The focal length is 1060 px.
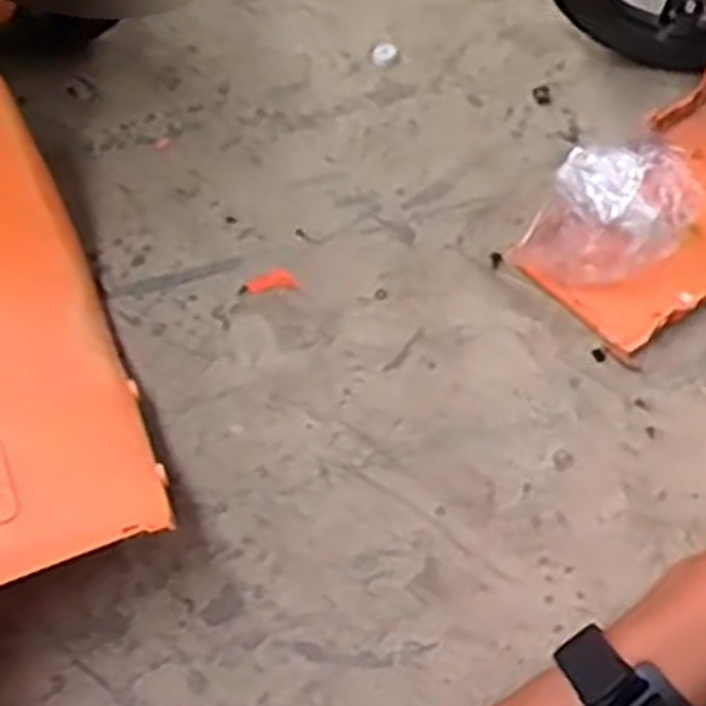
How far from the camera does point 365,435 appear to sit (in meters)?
1.050

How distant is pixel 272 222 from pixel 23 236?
26.0cm

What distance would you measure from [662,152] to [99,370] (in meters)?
0.617

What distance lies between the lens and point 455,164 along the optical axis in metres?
1.218

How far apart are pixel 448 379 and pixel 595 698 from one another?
68.2 centimetres

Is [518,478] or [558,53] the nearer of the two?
[518,478]

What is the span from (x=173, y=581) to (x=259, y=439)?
6.43 inches

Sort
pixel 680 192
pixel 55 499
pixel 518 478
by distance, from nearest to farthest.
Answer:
pixel 55 499, pixel 518 478, pixel 680 192

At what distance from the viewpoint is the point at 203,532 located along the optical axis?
986 mm

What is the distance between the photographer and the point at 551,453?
3.383ft

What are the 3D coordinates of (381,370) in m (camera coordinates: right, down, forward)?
(0.029, 0.018, 1.085)

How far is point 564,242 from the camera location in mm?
1113

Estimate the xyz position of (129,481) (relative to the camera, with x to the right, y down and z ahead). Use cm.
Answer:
(-19.0, 10.9, 89.2)

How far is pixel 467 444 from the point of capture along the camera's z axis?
104.3 cm

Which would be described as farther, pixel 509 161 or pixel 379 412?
pixel 509 161

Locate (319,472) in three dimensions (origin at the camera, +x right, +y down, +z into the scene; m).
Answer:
(-0.033, 0.116, 1.025)

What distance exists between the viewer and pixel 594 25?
1212mm

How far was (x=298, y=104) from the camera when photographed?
1.231 metres

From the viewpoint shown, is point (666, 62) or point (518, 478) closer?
point (518, 478)

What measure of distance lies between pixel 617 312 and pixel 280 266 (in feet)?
1.159

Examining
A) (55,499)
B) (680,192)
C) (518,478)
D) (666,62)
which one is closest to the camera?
(55,499)

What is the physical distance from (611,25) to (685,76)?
12.2cm

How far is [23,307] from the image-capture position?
106.3 cm
